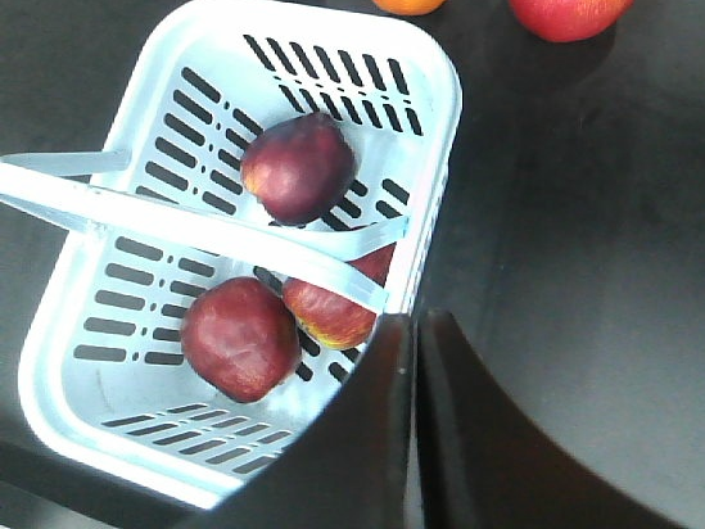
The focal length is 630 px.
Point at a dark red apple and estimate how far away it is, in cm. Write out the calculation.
Location: (238, 330)
Edges: (203, 294), (277, 382)
Apparent size = √((277 − 203)² + (382 − 294)²) = 115 px
Real size ≈ 8.0 cm
Distance = focal length × real size ÷ apparent size = 630 × 8.0 ÷ 115 = 43.8 cm
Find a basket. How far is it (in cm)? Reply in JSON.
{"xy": [163, 224], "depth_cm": 24.8}
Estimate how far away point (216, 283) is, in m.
0.50
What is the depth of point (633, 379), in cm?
43.0
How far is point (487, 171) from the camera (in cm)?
49.6
